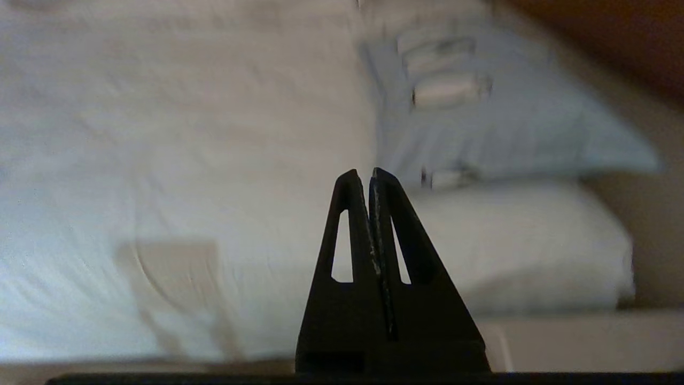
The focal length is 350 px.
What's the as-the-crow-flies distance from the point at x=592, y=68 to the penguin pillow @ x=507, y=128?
35.1 centimeters
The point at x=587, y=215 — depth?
53.3 centimeters
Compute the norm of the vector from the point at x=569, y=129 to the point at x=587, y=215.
15.5 centimeters
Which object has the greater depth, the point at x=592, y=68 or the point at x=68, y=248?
the point at x=592, y=68
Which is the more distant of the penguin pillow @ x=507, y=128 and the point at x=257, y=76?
the point at x=257, y=76
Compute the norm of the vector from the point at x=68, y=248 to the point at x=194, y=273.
17.5 centimeters
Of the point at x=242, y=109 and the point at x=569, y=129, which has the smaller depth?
the point at x=569, y=129
